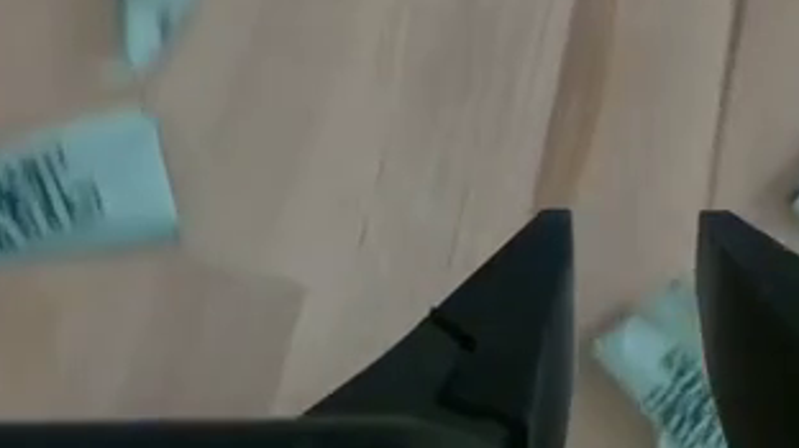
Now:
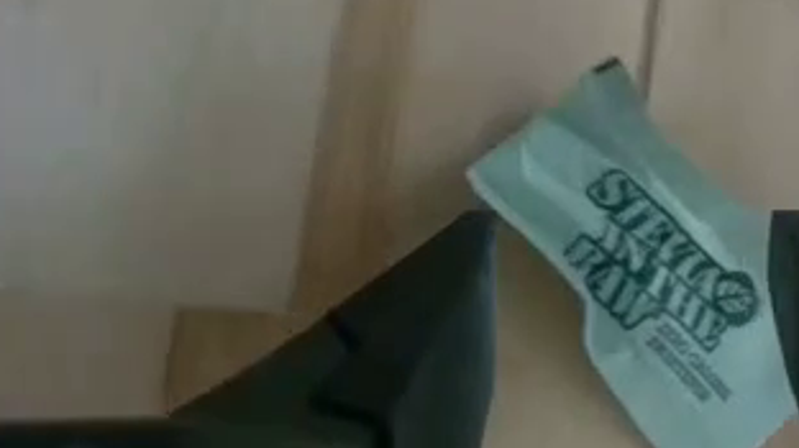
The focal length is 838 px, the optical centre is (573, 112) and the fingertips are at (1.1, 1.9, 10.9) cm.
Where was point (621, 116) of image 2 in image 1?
[682, 316]
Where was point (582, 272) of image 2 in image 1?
[656, 414]
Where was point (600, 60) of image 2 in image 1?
[670, 281]
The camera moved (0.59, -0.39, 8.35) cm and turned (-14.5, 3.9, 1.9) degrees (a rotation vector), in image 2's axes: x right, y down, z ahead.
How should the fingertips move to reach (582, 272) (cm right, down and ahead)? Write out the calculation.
Same point in image 1: (656, 414)
Lens distortion: small
With the camera's turn undone = (656, 414) rotated by (14.5, -3.9, -1.9) degrees = (601, 187)
Parallax in y = 187 - 272 = -85 px
Pixels from centre = 187 - 112 = 75 px
Depth = (focal length × move down - pixels from centre × move ahead) / parallax = (838 × (-0.39) - 75 × 8.35) / (-85) = (-326.82 - 626.25) / (-85) = -953.07 / (-85) = 11.2 cm
Right of the camera = (x - centre x) × depth / focal length = (582 - 573) × 11.2 / 838 = 0.1 cm
Down from the camera = (y - centre y) × depth / focal length = (272 - 112) × 11.2 / 838 = 2.1 cm
Offset = (right, down, depth) - fingertips = (0.1, 2.1, 11.2) - (1.1, 1.9, 10.9) = (-1.0, 0.2, 0.3) cm
Between the fingers? yes
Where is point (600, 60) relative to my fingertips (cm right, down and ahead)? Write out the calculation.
Same point in image 1: (670, 281)
Lens distortion: small
With the camera's turn undone = (670, 281) rotated by (14.5, -3.9, -1.9) degrees = (613, 64)
Parallax in x = 613 - 600 = 13 px
Pixels from centre = 613 - 573 = 40 px
Depth = (focal length × move right - pixels from centre × move ahead) / parallax = (838 × 0.59 - 40 × 8.35) / 13 = (494.42 - 334) / 13 = 160.42 / 13 = 12.3 cm
Right of the camera = (x - centre x) × depth / focal length = (600 - 573) × 12.3 / 838 = 0.4 cm
Down from the camera = (y - centre y) × depth / focal length = (60 - 112) × 12.3 / 838 = -0.8 cm
Offset = (right, down, depth) - fingertips = (0.4, -0.8, 12.3) - (1.1, 1.9, 10.9) = (-0.7, -2.7, 1.4) cm
Between the fingers? no
